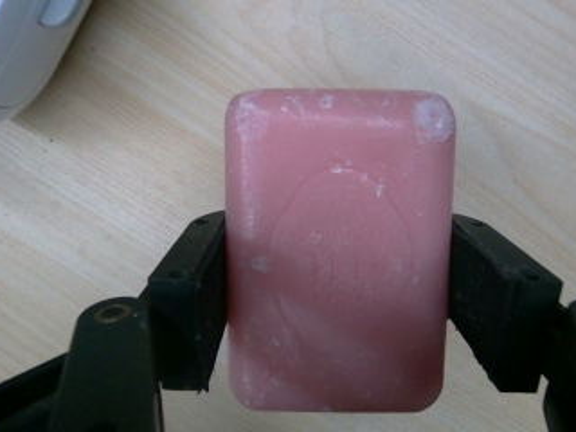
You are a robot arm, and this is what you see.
Q: distance between the spot at x=96, y=414 and the spot at x=143, y=78?
1: 15 centimeters
2: 24 centimeters
Answer:
1
Estimate the real-world distance between the spot at x=456, y=20 and the spot at x=402, y=143.
1: 5 centimeters
2: 22 centimeters
3: 11 centimeters
Answer:
3
what depth is the spot at x=278, y=308 at
1: 8 centimeters
2: 17 centimeters
Answer:
1
From where the camera sits, does the spot at x=326, y=353 lie nearer than the spot at x=96, y=414?
1: Yes
2: No
Answer:
2
distance from camera to the spot at x=402, y=143?
1: 8 centimeters
2: 12 centimeters
Answer:
1
Depth to the spot at x=143, y=78, please.
1: 9 centimeters
2: 17 centimeters
3: 33 centimeters
4: 4 centimeters
Answer:
2
How far is it from the spot at x=326, y=353 over to the spot at x=557, y=137?
1: 14 centimeters
2: 7 centimeters
3: 3 centimeters
4: 2 centimeters
Answer:
1
Guess how far the spot at x=456, y=20 is from the lens.
1: 15 centimeters
2: 9 centimeters
3: 5 centimeters
Answer:
1
